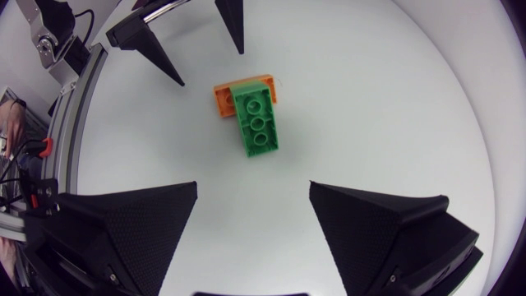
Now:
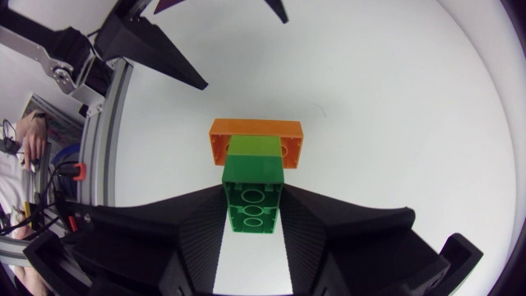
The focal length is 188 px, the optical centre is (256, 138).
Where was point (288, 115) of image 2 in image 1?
hidden
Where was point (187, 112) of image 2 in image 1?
[155, 87]
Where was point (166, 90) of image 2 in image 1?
[136, 71]
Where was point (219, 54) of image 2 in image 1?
[188, 41]
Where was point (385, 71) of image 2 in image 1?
[340, 54]
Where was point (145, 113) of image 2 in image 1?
[114, 92]
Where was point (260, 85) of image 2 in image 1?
[223, 63]
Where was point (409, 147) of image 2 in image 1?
[368, 114]
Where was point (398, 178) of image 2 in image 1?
[360, 141]
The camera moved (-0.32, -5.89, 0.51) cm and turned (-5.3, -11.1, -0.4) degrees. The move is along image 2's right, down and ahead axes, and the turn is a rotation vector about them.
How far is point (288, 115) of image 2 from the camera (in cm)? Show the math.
Same point in image 1: hidden, so can't triangulate
Estimated depth ≈ 21.2 cm
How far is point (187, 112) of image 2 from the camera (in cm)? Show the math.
Same point in image 1: (155, 87)
Lens distortion: too large to triangulate
Estimated depth ≈ 24.0 cm
